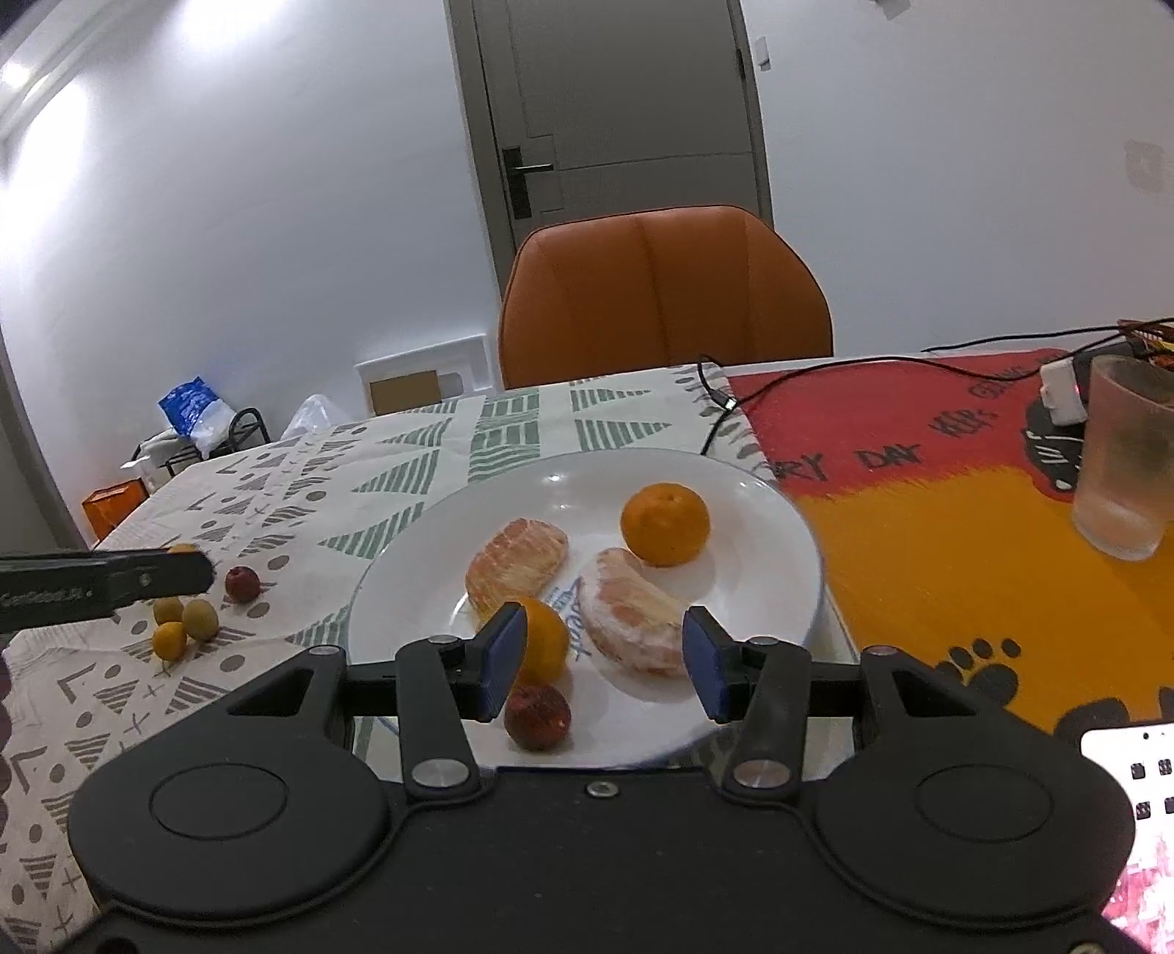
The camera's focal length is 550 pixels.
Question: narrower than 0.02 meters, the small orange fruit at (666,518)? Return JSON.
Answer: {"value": false}

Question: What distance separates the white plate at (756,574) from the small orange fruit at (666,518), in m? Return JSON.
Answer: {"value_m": 0.050}

